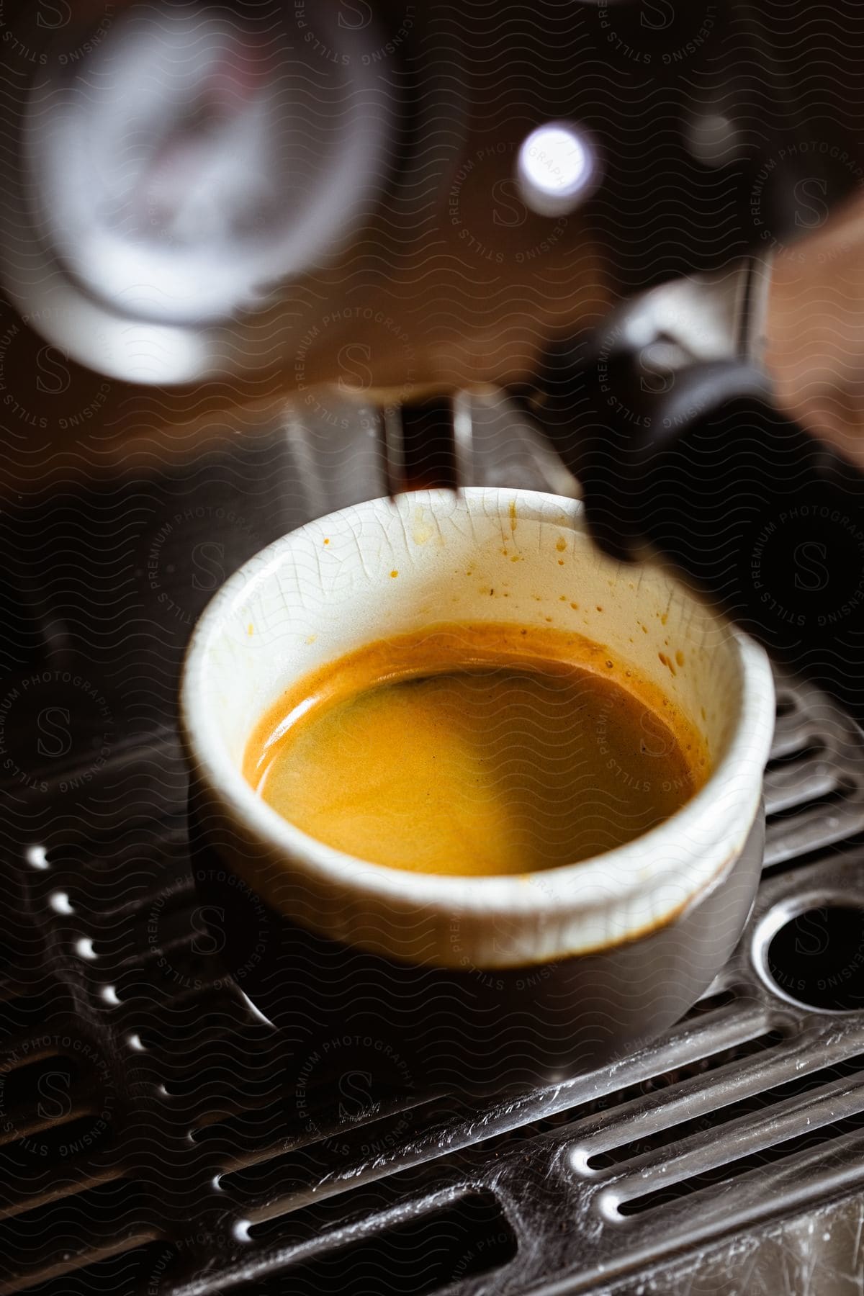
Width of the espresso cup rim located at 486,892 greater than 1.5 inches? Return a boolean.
True
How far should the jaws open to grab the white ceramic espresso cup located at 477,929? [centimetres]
7.8 centimetres.
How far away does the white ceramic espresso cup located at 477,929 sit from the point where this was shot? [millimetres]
237 millimetres.
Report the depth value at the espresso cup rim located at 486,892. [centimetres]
23.6 centimetres.
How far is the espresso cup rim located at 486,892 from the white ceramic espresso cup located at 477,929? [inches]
0.2 inches.
